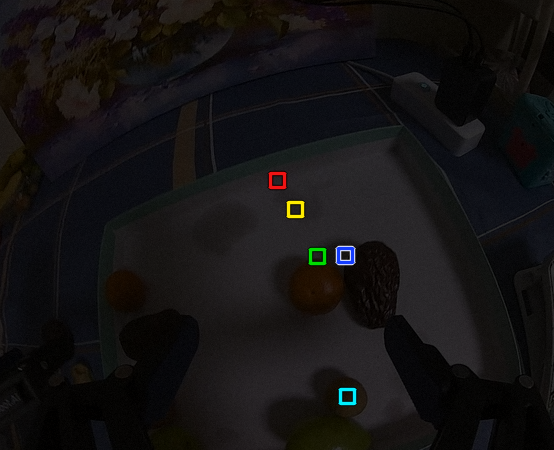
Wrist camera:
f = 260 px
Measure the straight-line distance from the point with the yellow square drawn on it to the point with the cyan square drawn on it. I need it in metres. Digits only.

0.143

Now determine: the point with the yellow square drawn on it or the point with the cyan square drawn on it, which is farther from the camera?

point with the yellow square drawn on it

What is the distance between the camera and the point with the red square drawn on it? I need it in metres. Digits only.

0.223

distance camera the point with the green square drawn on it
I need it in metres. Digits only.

0.187

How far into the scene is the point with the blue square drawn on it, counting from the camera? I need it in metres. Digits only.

0.184

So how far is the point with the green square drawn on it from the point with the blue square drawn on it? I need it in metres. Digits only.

0.020

